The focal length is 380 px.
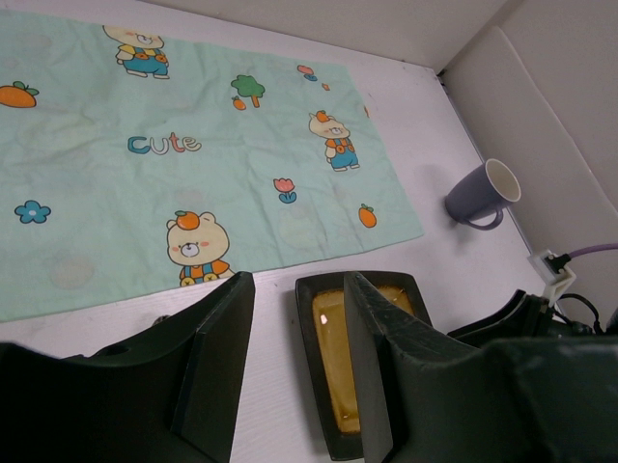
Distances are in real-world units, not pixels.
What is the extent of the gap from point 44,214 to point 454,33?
839 millimetres

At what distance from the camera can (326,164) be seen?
0.568 meters

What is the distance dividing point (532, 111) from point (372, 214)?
48.6 centimetres

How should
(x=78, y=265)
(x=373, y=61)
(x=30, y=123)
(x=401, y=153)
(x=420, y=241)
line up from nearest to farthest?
(x=78, y=265) → (x=30, y=123) → (x=420, y=241) → (x=401, y=153) → (x=373, y=61)

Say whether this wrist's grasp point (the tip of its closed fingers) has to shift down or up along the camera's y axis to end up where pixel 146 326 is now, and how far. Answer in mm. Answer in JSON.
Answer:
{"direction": "down", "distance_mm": 68}

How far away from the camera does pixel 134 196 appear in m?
0.401

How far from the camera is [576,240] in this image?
74.0 cm

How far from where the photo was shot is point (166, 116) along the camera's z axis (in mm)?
465

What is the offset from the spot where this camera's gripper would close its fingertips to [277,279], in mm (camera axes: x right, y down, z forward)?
(-34, 33, 296)

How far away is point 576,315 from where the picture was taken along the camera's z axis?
749 mm

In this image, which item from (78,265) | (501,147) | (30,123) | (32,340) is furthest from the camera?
(501,147)

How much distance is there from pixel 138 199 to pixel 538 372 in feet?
1.398

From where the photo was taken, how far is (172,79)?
1.621ft

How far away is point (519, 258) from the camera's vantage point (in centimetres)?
72.5

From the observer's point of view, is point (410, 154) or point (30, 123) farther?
point (410, 154)

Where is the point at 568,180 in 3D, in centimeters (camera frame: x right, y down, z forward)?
(50.9, -11.2, 74.1)

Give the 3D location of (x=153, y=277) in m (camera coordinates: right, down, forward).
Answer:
(-0.159, 0.040, 0.376)

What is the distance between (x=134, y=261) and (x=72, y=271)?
5.3cm

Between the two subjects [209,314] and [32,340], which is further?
[32,340]

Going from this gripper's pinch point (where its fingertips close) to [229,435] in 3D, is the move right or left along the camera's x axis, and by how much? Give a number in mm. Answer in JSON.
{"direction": "left", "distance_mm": 18}

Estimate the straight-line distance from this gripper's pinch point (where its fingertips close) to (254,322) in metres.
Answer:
0.276

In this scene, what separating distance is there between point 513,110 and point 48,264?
882 mm

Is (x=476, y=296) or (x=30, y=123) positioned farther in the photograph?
(x=476, y=296)

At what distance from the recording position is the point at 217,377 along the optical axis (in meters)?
0.094

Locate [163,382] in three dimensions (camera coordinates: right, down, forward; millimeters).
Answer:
(-24, 24, 62)

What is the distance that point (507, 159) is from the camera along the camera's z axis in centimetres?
83.5

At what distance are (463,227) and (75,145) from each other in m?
0.597
